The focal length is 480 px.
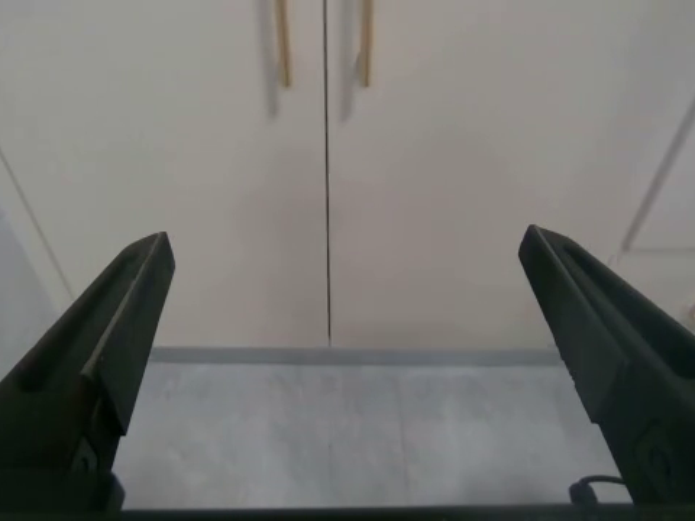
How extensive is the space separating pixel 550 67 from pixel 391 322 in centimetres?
40.7

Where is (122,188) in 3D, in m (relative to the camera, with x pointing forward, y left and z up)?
(0.568, 0.282, 0.089)

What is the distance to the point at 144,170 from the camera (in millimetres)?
553

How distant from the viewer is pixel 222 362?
2.829ft

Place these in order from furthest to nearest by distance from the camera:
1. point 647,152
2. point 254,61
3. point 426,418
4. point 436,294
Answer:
point 426,418 > point 436,294 > point 647,152 > point 254,61

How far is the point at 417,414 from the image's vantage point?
803mm

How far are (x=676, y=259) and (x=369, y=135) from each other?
1.526 ft

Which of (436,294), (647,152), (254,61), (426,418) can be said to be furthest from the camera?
(426,418)

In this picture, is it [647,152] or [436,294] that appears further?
[436,294]

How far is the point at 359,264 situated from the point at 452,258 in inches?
4.99

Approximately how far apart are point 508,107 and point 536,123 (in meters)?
0.039

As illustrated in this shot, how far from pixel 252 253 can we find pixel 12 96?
0.333 meters

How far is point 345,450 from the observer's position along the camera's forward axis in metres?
0.753

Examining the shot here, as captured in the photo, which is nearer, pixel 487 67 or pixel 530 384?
pixel 487 67

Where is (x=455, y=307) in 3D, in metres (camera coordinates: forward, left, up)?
(0.716, -0.161, -0.072)

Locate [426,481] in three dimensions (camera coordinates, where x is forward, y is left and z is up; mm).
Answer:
(723, -122, -342)

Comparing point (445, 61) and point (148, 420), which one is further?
point (148, 420)

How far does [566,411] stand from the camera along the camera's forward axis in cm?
81.3

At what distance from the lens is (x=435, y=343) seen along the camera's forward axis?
2.523 ft

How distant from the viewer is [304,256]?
64.6 centimetres

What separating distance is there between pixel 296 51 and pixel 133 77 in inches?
6.90

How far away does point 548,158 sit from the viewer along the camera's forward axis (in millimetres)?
557

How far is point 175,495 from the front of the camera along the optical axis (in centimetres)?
68.9
